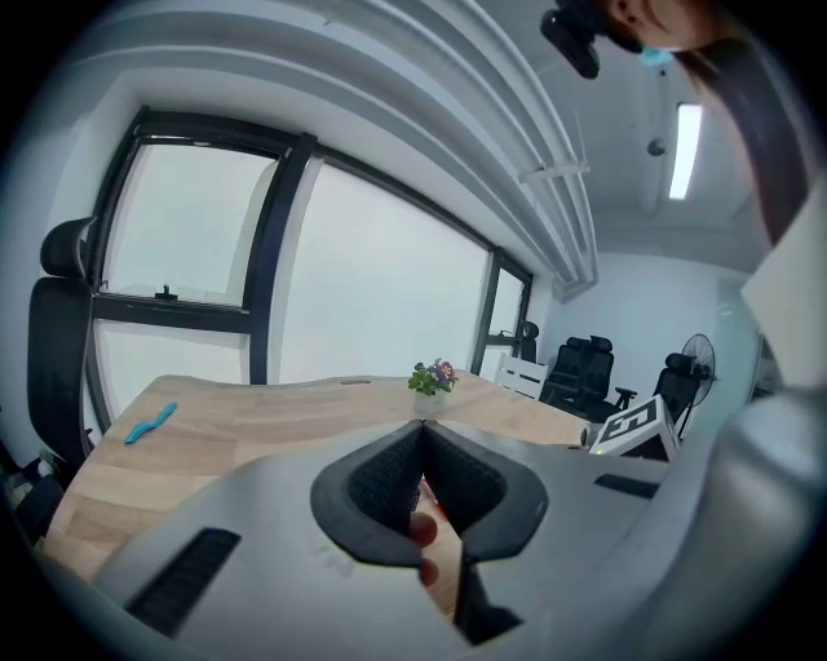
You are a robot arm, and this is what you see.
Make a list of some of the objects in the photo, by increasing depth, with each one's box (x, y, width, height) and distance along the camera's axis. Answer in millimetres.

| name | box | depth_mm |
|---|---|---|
| potted flower plant | [408, 359, 51, 55] | 558 |
| white chair | [494, 355, 54, 45] | 1257 |
| black office chair | [518, 321, 21, 43] | 1537 |
| black office chair | [540, 337, 49, 68] | 2116 |

